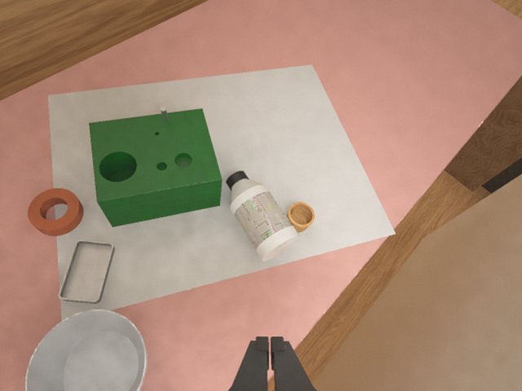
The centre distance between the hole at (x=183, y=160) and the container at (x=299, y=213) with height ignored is 17 centimeters.
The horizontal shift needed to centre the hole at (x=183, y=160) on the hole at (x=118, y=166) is 8 centimeters.
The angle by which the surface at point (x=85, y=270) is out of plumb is 90°.
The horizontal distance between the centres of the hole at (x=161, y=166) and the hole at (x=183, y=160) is 3 centimeters.
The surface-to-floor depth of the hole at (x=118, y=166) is 4 centimeters.
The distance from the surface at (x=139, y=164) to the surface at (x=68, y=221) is 12 centimeters.
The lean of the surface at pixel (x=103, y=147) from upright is 90°.
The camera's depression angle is 61°.
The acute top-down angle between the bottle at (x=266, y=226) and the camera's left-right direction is 58°.
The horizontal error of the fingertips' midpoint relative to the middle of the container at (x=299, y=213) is 21 centimeters.
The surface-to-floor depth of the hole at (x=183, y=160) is 1 centimeter.
